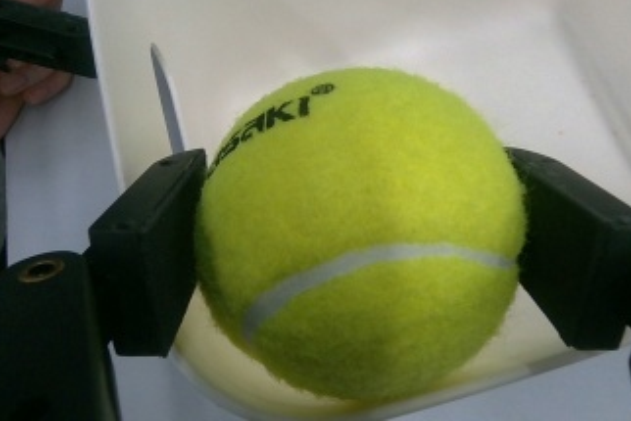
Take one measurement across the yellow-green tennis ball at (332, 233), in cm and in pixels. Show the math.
Real span ~ 6.3 cm
Edge pixels: (196, 233), (524, 233)
Span in pixels = 524 - 196 = 328 px
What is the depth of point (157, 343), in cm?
7.5
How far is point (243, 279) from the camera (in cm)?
7.5
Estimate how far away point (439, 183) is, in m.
0.072
